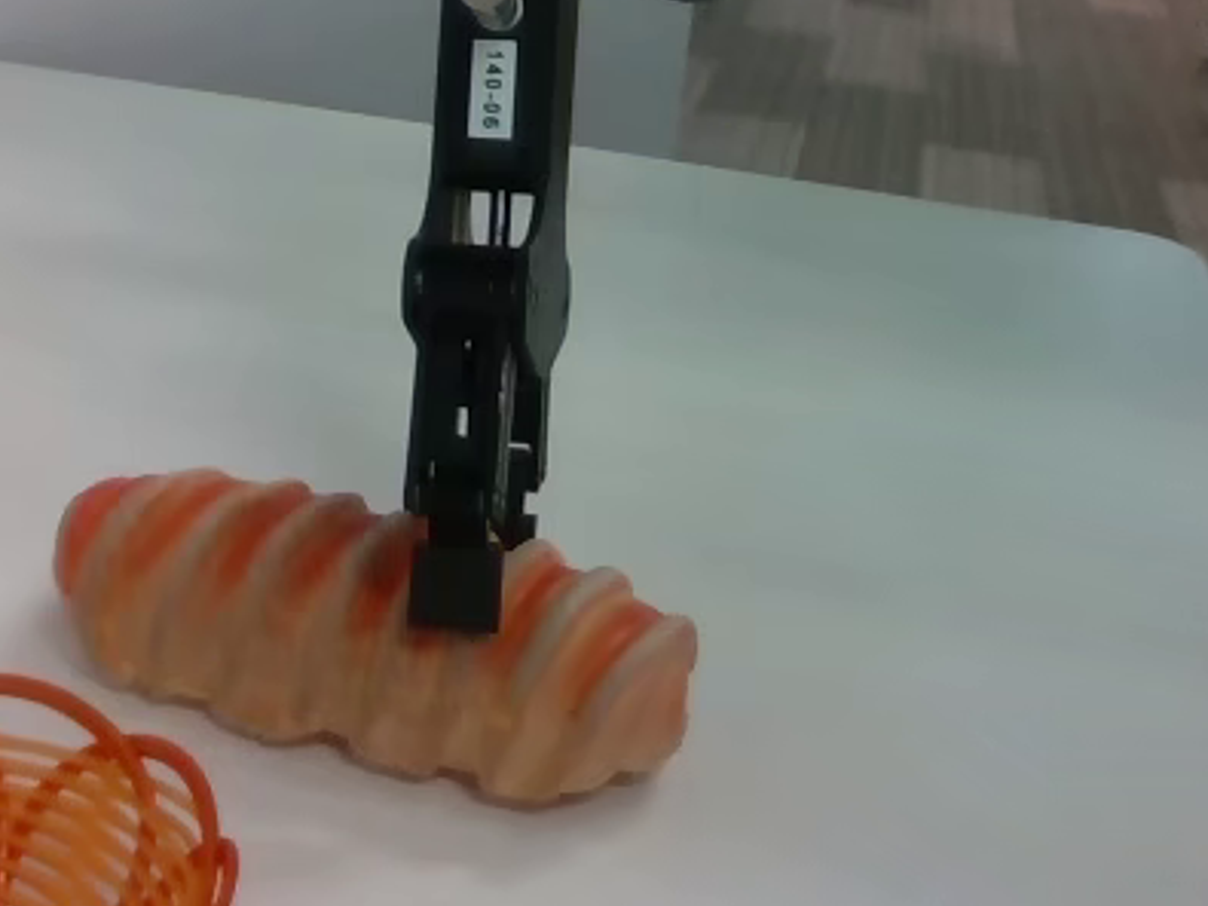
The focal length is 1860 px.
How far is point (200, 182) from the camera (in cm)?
71.9
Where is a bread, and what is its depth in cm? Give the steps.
Position in the image: (368, 632)
Endpoints: (56, 556), (685, 714)
Apparent size = sqrt((685 - 56)^2 + (714 - 556)^2) = 649 px
Real size ≈ 14.0 cm
Distance from the camera = focal length * real size / apparent size = 1860 * 14.0 / 649 = 40.1 cm
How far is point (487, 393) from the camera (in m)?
0.347
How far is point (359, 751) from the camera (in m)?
0.382
